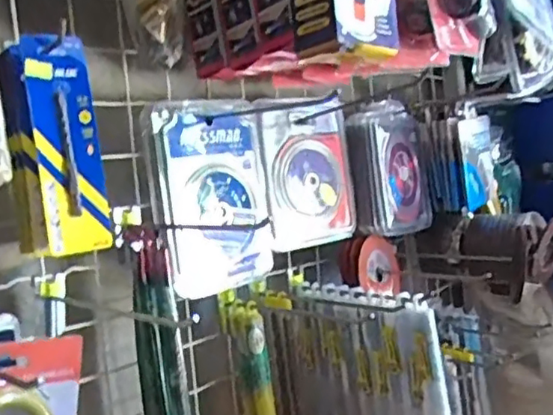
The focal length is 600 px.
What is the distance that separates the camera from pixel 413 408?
1.982 feet

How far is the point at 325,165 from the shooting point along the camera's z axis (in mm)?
716

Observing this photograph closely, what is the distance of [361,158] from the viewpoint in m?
0.750

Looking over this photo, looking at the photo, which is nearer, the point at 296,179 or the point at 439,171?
the point at 296,179

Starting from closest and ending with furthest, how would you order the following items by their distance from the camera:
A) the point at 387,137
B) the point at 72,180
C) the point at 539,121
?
the point at 72,180 < the point at 387,137 < the point at 539,121

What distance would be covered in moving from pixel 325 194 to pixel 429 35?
21.0 centimetres

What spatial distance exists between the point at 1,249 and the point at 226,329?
255mm

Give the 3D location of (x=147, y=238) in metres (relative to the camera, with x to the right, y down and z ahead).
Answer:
(-0.117, 0.028, 0.539)

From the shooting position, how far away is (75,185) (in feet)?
1.489

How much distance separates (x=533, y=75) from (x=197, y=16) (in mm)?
539

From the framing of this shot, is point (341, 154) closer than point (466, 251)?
Yes

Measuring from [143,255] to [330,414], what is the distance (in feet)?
1.004

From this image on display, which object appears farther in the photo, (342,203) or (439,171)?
(439,171)

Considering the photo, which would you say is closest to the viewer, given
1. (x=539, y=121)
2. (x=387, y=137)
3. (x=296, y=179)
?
(x=296, y=179)

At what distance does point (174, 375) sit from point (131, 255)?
118 millimetres

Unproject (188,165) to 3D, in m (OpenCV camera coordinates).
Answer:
(-0.089, -0.042, 0.605)

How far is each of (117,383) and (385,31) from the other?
0.422m

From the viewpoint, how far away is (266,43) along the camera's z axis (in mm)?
528

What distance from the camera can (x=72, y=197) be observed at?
1.483ft

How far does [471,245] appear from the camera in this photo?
0.855 meters

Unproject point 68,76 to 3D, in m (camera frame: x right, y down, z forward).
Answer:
(-0.161, -0.101, 0.456)

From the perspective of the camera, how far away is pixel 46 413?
374mm

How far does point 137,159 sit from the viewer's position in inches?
22.76
